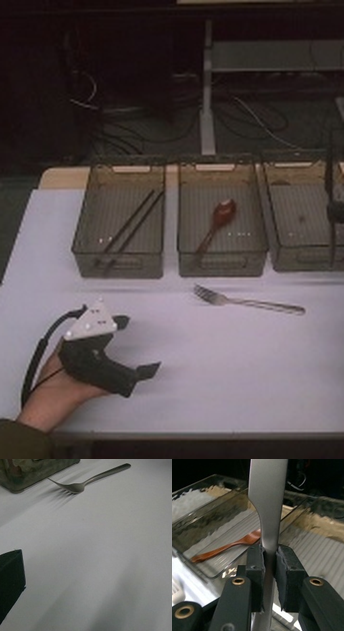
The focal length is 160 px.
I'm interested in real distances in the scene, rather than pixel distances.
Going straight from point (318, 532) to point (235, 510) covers 8.5 in.
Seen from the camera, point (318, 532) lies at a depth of 14.1 in.
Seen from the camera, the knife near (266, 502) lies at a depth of 3.3 in.
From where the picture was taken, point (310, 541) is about 13.2 in away.
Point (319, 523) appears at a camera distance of 14.2 in.
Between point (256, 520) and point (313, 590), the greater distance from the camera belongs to point (256, 520).
